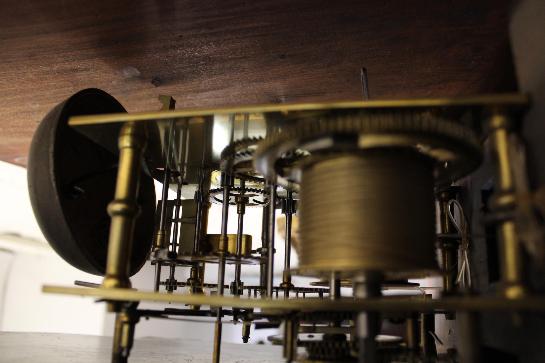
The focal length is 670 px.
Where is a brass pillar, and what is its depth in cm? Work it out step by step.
Position in the image: (504, 204)
Endpoints: (496, 110), (514, 297)
Size in the image = √((514 − 496)² + (297 − 110)²) = 188 px
Real size ≈ 5.9 cm
Distance = focal length × real size / size in the image = 670 × 5.9 / 188 = 21.0 cm
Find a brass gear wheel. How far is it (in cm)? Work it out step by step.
Position in the image: (377, 135)
Endpoints: (260, 141), (479, 141)
Size in the image = 479 − 260 = 219 px
Real size ≈ 7.1 cm
Distance = focal length × real size / size in the image = 670 × 7.1 / 219 = 21.7 cm
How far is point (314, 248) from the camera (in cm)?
22.6
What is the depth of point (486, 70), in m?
0.315
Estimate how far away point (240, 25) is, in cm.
29.1
